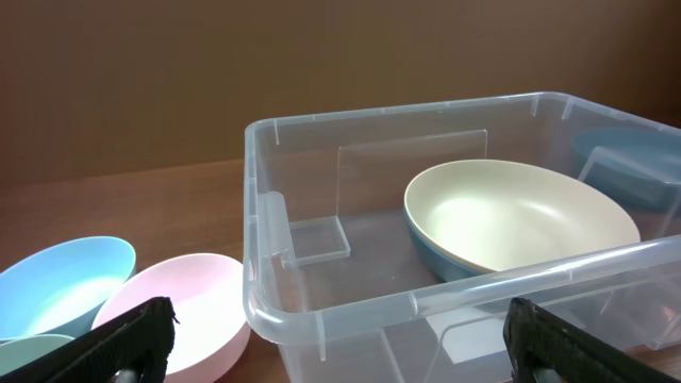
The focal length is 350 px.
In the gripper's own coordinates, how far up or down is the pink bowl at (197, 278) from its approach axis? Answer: The up/down offset of the pink bowl at (197, 278) from the tool axis, in the gripper's frame, is 13.5 cm down.
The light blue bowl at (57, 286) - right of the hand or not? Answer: No
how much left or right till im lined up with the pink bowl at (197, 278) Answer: About 13.1 cm left, I think.
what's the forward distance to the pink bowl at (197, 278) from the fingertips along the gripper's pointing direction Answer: I'd say 17.5 cm.
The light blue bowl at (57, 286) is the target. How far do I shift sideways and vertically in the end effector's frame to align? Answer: The gripper should go 27.6 cm left and 15.6 cm down.
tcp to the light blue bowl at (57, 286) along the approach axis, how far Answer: 18.6 cm or so.
